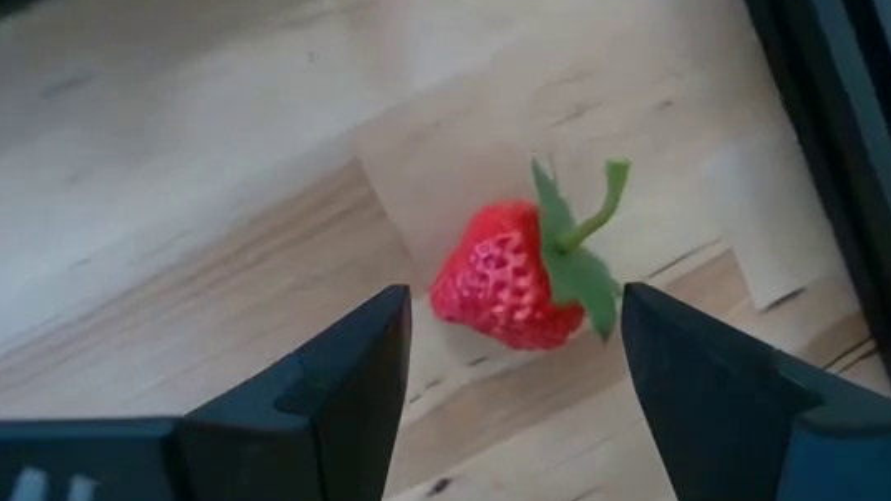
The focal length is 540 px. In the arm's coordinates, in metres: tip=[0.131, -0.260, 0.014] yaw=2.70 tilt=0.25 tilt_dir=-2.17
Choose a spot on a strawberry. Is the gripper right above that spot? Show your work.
Strawberry: pixel (520, 284)
Spot straight below the gripper: (518, 303)
Error right in the picture ≈ 0.000 m
Error up in the picture ≈ 0.004 m
Picture right, in the arm's axes = (cos(yaw), sin(yaw)) = (cos(2.70), sin(2.70)) = (-0.904, 0.427)
Picture up, in the arm's axes = (-sin(yaw), cos(yaw)) = (-0.427, -0.904)
Move = error right × picture right + error up × picture up = 0.000 × (-0.904, 0.427) + 0.004 × (-0.427, -0.904) = (-0.002, -0.004) m
New position = tip + move = (0.131, -0.260) + (-0.002, -0.004) = (0.129, -0.264) m
Length of the move = √((-0.002)² + (-0.004)²) = 0.004 m
Lined up (within 0.02 m)? 0.004 < 0.02, so yes
